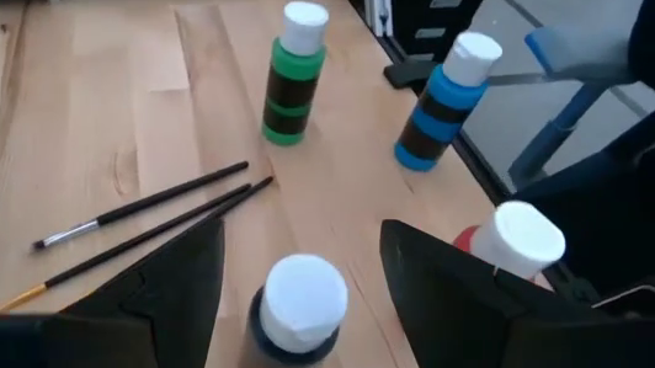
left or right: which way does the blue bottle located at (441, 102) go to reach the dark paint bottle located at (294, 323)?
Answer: Left
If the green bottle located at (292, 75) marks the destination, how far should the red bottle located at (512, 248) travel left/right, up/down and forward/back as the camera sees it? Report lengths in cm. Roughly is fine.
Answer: 8 cm to the left, then 9 cm up, then 10 cm forward
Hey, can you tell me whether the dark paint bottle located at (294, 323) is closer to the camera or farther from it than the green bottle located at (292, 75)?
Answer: Closer
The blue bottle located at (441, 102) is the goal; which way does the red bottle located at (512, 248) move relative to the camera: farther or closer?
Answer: Farther
